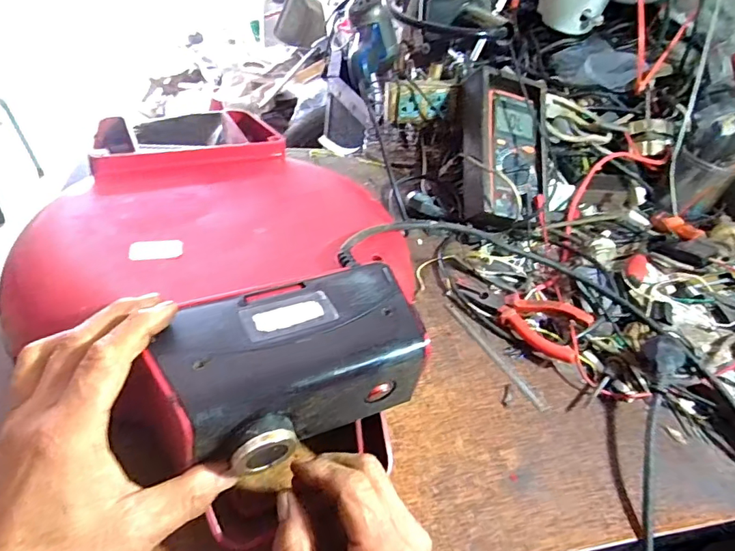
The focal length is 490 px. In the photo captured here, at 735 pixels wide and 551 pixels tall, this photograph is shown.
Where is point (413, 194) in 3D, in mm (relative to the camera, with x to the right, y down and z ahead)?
(62, -111, 658)

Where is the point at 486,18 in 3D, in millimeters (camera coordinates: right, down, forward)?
(161, -348, 639)

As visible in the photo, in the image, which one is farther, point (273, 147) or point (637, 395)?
point (273, 147)

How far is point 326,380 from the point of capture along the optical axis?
28.2cm

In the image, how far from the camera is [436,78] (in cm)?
69.1

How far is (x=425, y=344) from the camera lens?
0.31 metres

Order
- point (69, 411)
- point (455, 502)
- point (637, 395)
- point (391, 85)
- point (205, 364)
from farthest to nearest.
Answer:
point (391, 85) → point (637, 395) → point (455, 502) → point (205, 364) → point (69, 411)

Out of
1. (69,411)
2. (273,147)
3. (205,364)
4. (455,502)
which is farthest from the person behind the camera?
(273,147)

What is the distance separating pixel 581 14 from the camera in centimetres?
89.6

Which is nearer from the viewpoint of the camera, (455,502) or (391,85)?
(455,502)

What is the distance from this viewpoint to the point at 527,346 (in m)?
0.51

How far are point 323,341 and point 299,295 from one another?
0.05 metres

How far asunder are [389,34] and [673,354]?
1.685 ft

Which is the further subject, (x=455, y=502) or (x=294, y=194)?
(x=294, y=194)

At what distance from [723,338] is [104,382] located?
0.56 metres

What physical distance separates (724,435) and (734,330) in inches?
4.87

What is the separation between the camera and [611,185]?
731 mm

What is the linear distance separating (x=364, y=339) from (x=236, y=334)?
7.7 cm

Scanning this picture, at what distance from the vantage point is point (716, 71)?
857 mm

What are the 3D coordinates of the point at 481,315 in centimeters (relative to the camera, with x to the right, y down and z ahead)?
(12.3, 4.2, 52.8)

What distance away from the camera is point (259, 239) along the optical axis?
0.40 m

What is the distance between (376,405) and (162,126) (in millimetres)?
2128

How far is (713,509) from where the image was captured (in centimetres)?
40.3
